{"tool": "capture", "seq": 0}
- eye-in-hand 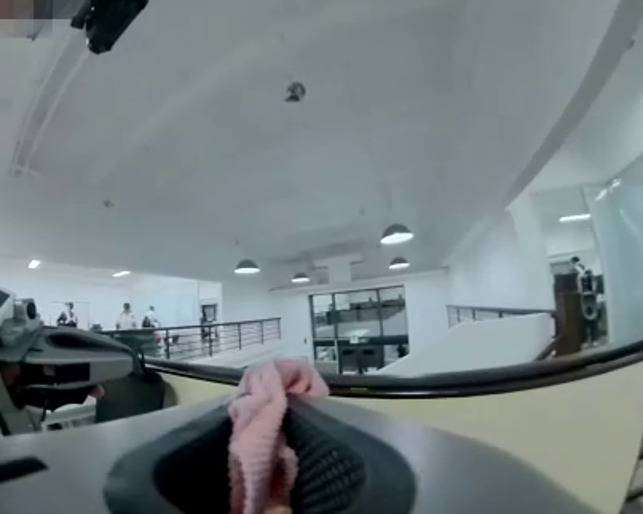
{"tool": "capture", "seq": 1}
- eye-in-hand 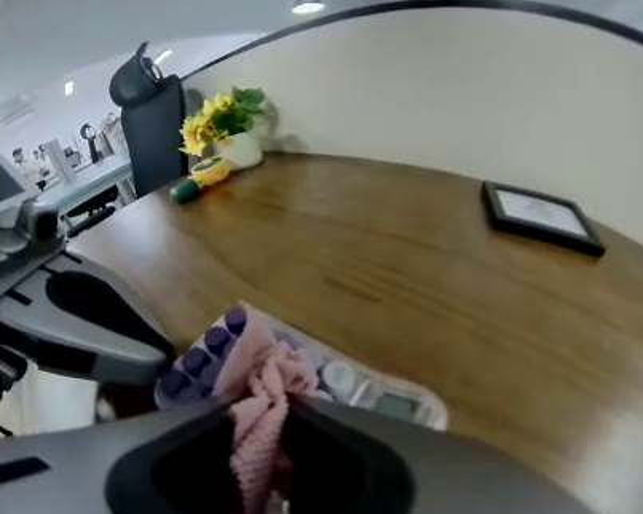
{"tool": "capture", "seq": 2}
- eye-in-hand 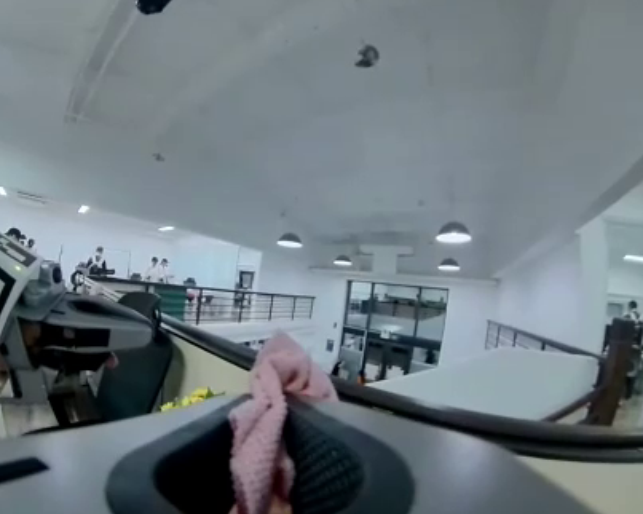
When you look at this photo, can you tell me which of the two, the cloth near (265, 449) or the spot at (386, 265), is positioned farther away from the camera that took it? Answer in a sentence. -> From the camera's viewpoint, the farther of the cloth near (265, 449) and the spot at (386, 265) is the spot at (386, 265).
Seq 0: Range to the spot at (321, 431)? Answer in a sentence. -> The spot at (321, 431) has a depth from the camera of 0.07 m.
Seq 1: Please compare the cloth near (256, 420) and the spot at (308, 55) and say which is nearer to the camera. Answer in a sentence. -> From the camera's viewpoint, the closer of the cloth near (256, 420) and the spot at (308, 55) is the cloth near (256, 420).
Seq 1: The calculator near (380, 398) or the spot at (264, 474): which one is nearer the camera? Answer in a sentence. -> Of the calculator near (380, 398) and the spot at (264, 474), the shallower in depth is the spot at (264, 474).
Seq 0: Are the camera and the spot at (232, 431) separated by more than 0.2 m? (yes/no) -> No.
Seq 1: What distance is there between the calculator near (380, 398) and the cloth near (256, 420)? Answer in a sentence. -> The direct distance between the calculator near (380, 398) and the cloth near (256, 420) works out to 0.07 m.
